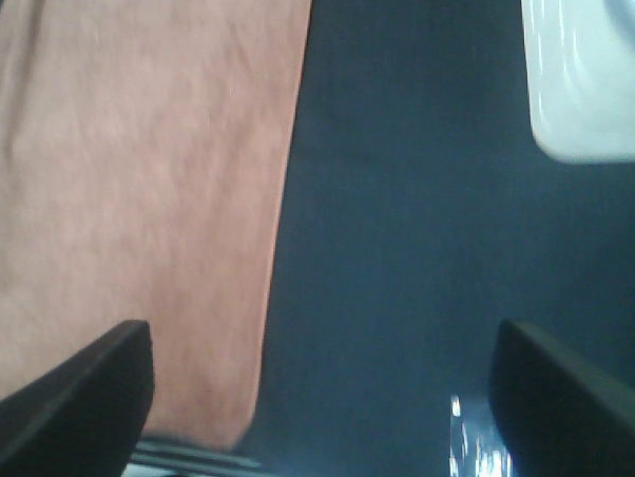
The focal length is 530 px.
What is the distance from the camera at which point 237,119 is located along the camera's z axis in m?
0.453

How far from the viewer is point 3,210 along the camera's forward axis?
1.489 feet

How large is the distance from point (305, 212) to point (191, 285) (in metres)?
0.110

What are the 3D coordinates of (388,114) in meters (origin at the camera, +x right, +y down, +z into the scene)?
(0.058, -0.102, 0.429)

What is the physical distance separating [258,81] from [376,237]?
171 mm

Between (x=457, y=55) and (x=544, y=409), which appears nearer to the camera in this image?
(x=544, y=409)

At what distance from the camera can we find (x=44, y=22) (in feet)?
1.616

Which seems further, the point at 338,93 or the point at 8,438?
the point at 338,93

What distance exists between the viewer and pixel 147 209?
0.448 m

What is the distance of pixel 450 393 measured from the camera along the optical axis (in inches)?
16.02

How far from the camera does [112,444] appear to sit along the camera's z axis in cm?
10.0

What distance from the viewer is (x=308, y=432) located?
1.353ft

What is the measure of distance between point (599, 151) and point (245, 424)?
347 millimetres

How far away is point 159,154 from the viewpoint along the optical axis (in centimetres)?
45.6

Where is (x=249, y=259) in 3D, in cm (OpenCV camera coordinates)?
(-5.6, 1.7, 43.2)

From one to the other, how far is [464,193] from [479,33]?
132 millimetres

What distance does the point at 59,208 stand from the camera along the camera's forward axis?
45.5 centimetres

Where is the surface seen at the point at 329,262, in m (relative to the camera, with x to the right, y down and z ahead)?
(0.010, 0.019, 0.426)

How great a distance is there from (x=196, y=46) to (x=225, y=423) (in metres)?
0.321

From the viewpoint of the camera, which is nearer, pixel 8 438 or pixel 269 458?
pixel 8 438

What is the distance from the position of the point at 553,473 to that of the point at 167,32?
0.478m
